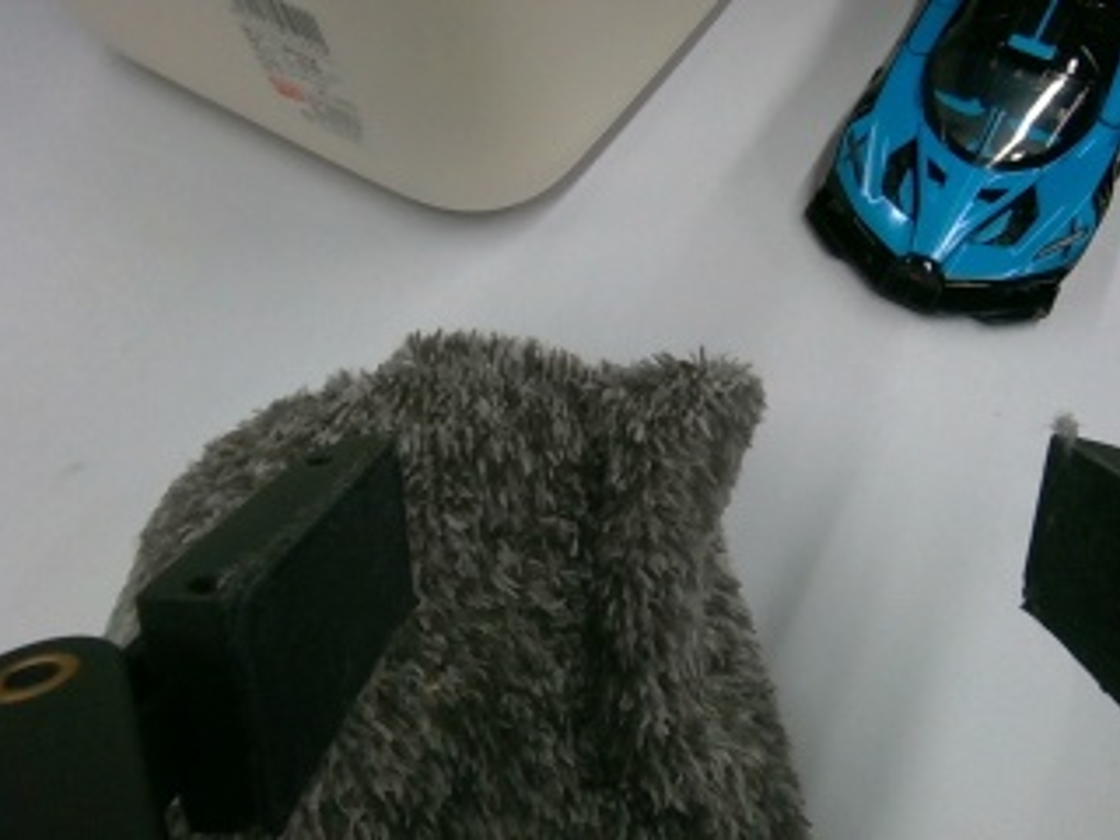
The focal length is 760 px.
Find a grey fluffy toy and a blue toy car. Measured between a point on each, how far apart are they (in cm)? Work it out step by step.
Grey fluffy toy: pixel (565, 715), depth ≈ 13.1 cm
Blue toy car: pixel (957, 204), depth ≈ 18.7 cm
Offset across the image ≈ 13.8 cm
Depth offset = 18.7 − 13.1 = 5.6 cm
Straight-line distance = √(offset across the image² + depth offset²) = √(13.8² + 5.6²) = 14.9 cm
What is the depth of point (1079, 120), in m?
0.193
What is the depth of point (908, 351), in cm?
19.3
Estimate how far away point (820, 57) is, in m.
0.237
